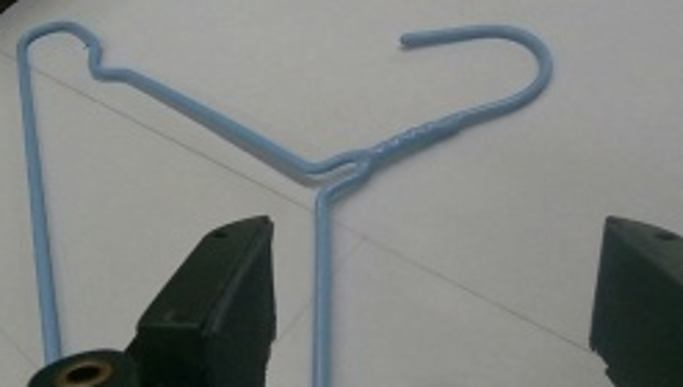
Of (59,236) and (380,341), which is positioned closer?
(380,341)

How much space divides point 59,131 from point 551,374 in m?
0.229

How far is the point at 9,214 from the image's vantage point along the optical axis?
0.247 m

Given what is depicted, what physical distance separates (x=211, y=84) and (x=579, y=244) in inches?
6.62

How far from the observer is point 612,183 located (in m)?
0.178

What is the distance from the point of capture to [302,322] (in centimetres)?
17.7

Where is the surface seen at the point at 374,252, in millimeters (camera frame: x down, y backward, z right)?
(19, -186, 11)

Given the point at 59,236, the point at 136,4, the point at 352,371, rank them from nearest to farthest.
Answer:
1. the point at 352,371
2. the point at 59,236
3. the point at 136,4

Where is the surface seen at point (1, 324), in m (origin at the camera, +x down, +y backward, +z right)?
(0.045, -0.210, -0.116)

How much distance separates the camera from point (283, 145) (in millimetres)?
228

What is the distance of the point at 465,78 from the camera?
8.84 inches

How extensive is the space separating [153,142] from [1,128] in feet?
0.288

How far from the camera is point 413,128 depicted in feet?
0.691

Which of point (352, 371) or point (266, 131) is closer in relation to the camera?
point (352, 371)

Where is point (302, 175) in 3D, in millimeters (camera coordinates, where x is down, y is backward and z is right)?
(-6, -215, -13)

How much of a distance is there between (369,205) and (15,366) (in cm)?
12.5

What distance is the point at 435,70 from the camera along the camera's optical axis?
9.13 inches

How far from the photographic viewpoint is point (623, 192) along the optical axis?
175 mm

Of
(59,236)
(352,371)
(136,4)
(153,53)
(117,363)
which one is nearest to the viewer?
(117,363)

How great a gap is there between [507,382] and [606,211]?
61 mm

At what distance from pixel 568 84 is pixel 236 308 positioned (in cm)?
16.8

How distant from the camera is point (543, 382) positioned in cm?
14.6
